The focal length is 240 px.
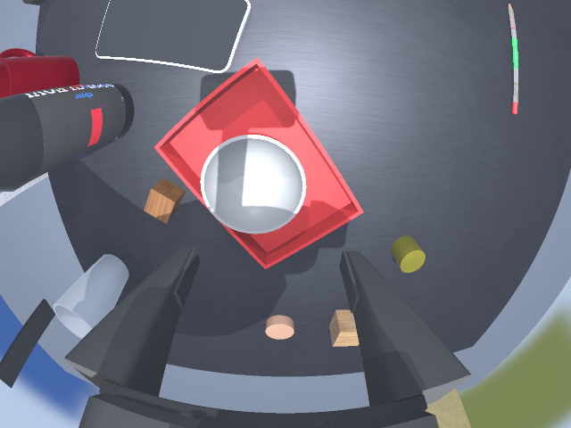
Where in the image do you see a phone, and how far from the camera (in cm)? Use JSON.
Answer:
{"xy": [174, 32], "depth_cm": 15.2}

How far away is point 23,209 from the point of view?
1.075 m

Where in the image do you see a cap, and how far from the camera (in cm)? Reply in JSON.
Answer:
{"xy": [279, 327], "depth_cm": 31.2}

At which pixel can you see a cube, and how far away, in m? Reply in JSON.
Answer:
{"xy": [163, 200], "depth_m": 0.206}

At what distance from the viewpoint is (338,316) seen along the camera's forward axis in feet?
1.010

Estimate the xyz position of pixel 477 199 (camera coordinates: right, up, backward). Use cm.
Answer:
(24.5, 1.9, -24.0)

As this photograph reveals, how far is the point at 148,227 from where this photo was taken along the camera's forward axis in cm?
25.3

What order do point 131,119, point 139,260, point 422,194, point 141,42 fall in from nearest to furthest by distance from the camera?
point 141,42, point 131,119, point 422,194, point 139,260

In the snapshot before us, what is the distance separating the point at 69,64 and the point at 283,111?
241 millimetres

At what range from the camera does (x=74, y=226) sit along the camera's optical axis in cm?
25.2

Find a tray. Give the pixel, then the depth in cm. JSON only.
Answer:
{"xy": [277, 122], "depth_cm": 20.0}

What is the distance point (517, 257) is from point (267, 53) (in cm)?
50.6

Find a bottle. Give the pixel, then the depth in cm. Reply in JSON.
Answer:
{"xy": [58, 127], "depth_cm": 10.0}

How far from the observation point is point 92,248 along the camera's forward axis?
0.269 metres

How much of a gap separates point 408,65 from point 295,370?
51.6 centimetres

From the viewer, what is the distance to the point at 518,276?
322 mm

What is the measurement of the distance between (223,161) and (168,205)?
2.66 inches

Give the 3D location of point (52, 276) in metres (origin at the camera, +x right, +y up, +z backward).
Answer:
(-2.090, -0.564, -1.392)

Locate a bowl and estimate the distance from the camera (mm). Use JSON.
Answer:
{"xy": [252, 184], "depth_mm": 223}

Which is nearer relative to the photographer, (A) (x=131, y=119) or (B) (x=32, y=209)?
(A) (x=131, y=119)

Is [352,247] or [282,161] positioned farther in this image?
[352,247]

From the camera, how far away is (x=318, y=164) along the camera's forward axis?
0.219 m

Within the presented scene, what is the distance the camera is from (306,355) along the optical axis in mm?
381
